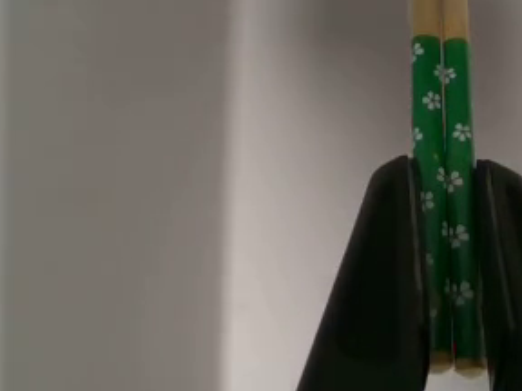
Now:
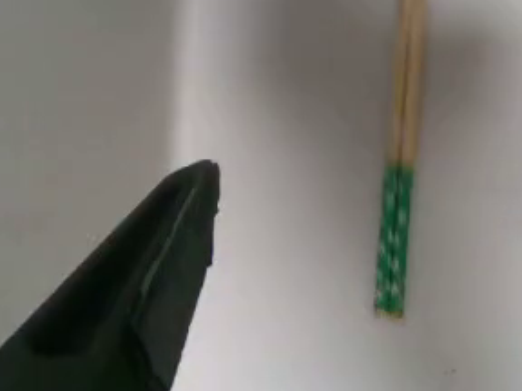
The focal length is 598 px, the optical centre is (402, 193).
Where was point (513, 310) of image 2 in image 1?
out of view
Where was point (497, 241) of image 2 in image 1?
out of view
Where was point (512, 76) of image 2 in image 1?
out of view
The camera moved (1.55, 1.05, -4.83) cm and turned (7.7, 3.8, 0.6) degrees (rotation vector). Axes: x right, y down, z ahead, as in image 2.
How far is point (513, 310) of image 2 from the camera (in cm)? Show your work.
Same point in image 1: out of view, so can't triangulate
Depth by eye ≈ 30.9 cm
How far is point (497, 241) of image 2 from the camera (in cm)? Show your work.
Same point in image 1: out of view, so can't triangulate
Depth by eye ≈ 30.9 cm
